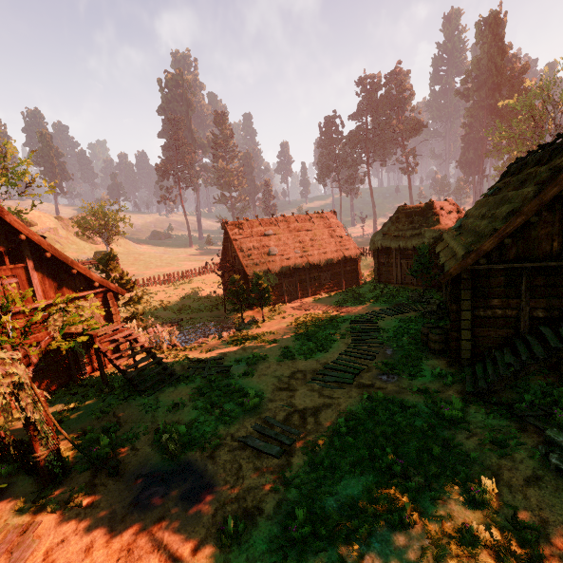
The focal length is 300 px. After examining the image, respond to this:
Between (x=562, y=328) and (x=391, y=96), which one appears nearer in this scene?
(x=562, y=328)

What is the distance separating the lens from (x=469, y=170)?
250 feet

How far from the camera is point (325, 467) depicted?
6.93 m

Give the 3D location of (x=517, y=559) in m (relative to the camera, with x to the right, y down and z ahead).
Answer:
(3.71, 4.37, 4.67)

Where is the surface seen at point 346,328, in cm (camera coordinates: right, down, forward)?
(349, 259, 1636)

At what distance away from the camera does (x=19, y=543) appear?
19.8 feet

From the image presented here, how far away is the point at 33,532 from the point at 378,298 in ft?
66.1

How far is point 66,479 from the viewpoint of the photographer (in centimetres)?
772

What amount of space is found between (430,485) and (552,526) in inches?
73.8

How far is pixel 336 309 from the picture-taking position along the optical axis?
22.4m

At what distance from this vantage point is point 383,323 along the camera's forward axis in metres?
16.8

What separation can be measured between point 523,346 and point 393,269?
16965 millimetres

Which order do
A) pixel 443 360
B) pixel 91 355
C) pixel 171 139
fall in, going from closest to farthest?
pixel 443 360
pixel 91 355
pixel 171 139

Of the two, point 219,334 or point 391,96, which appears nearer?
point 219,334

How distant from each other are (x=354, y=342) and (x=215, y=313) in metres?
16.0

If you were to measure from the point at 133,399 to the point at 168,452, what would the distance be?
12.2 feet

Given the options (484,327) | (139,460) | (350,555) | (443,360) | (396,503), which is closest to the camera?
(350,555)

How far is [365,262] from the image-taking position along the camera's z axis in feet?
136

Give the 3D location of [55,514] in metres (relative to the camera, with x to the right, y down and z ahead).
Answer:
(-5.07, 5.23, 6.67)

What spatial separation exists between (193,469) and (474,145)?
9149cm

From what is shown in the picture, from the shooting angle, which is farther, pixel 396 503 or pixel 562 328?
pixel 562 328

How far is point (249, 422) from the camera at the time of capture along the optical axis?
8.96 meters

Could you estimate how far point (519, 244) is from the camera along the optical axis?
33.7ft
